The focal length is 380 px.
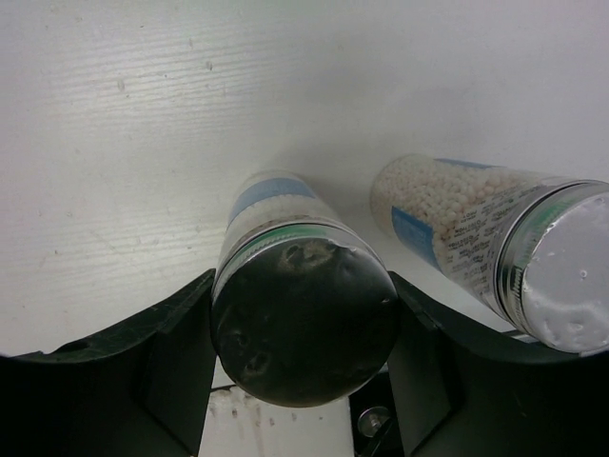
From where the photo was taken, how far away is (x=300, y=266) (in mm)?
106

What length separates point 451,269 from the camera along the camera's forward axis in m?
0.160

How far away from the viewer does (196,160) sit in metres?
0.235

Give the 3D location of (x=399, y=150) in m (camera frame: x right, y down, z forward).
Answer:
(0.066, -0.051, 0.251)

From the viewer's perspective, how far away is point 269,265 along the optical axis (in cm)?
10.5

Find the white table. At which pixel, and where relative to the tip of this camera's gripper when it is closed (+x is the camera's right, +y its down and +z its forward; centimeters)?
[142,114], offset (-9.6, -8.8, 7.5)

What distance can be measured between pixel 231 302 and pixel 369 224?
17.3 centimetres

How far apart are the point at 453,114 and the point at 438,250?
4.95 inches

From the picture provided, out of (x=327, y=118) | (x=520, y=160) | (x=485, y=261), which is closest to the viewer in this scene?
(x=485, y=261)

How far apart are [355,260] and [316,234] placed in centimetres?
1.3

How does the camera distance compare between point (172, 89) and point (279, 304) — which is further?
point (172, 89)

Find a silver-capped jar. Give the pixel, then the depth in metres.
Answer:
(304,319), 0.109 metres

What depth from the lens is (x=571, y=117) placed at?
10.29 inches

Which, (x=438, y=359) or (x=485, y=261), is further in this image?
(x=485, y=261)

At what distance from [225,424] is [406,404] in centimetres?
22.4

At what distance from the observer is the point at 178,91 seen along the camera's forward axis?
0.733ft

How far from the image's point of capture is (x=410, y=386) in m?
0.103

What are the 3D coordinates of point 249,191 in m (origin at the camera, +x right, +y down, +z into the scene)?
(-0.027, -0.019, 0.200)

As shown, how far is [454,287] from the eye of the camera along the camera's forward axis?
0.934 feet
